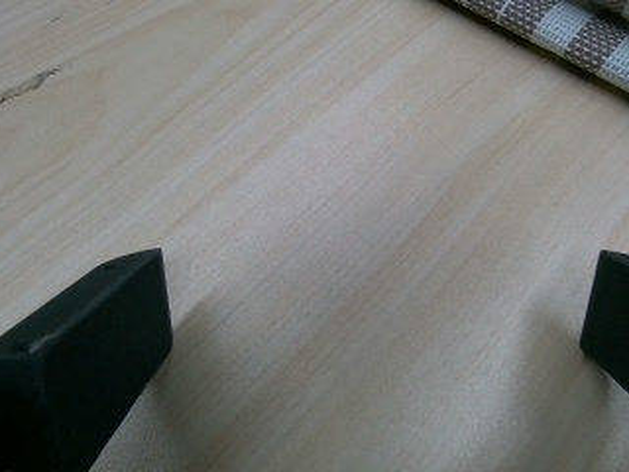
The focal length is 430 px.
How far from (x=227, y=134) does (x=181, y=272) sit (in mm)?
43

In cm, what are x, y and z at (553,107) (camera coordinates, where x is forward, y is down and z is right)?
(12.4, -3.9, 7.2)

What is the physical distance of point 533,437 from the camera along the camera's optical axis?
0.086 metres

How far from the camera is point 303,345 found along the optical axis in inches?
3.83

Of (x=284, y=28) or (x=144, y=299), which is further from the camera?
(x=284, y=28)

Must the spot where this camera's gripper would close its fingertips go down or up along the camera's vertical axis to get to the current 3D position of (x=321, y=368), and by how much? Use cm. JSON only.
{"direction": "down", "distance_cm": 2.2}

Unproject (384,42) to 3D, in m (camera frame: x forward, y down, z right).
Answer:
(0.140, -0.064, 0.023)

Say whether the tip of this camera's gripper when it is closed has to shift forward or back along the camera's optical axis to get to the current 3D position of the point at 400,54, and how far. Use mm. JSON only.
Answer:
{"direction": "forward", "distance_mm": 24}

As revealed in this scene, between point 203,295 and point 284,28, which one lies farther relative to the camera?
point 284,28

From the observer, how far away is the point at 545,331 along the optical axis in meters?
0.095

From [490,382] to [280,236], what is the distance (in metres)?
0.060

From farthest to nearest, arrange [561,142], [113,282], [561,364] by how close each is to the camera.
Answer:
[561,142]
[561,364]
[113,282]

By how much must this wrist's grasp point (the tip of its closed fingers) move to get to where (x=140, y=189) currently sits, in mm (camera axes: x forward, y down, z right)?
(6, -20, -63)

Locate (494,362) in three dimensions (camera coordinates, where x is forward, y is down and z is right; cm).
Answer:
(9.3, 2.8, 4.0)

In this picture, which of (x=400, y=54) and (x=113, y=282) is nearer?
(x=113, y=282)

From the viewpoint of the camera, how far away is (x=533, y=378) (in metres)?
0.091

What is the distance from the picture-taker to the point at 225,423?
3.58 inches

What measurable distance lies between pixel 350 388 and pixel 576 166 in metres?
0.087

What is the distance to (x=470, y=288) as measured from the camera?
101 mm

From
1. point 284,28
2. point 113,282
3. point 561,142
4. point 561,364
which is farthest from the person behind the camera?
point 284,28

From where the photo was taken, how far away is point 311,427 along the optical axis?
8.9 cm

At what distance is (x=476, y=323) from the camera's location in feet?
0.318

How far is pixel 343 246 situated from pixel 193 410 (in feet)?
0.165

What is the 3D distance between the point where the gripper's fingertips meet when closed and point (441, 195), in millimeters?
26

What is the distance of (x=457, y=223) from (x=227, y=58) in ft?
0.296

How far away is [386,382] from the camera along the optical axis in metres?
0.093

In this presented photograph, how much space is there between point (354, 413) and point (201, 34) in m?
0.128
